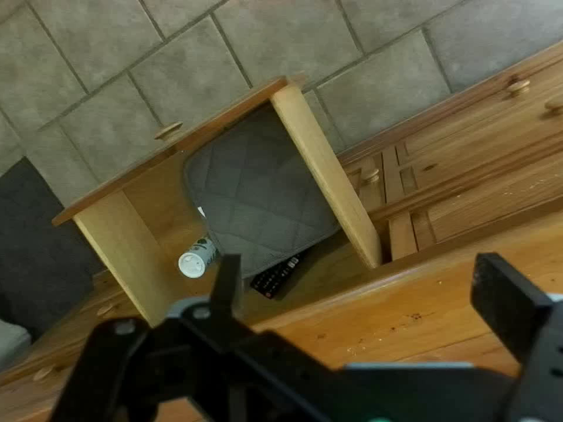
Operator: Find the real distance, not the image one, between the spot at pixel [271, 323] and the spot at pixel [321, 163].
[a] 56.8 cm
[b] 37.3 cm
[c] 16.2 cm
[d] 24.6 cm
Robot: [d] 24.6 cm
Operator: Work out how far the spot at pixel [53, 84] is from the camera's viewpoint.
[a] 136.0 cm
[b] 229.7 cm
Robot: [a] 136.0 cm
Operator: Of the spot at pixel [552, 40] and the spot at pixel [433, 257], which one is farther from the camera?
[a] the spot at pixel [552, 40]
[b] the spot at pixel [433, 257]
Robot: [a] the spot at pixel [552, 40]
